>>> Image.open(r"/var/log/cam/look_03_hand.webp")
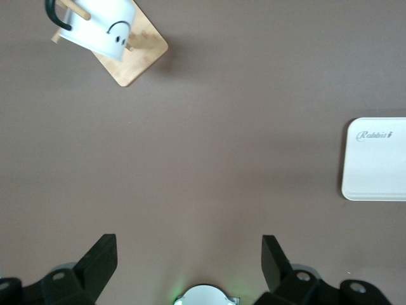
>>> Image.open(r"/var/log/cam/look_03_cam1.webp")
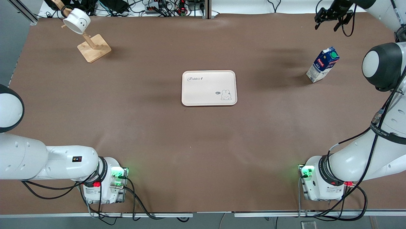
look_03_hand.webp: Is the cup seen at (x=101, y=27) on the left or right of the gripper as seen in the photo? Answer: Pretty sure it's left.
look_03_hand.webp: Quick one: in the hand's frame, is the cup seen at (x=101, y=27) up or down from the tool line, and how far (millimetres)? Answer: Roughly 225 mm up.
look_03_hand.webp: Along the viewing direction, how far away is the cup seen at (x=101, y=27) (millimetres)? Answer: 341 mm.
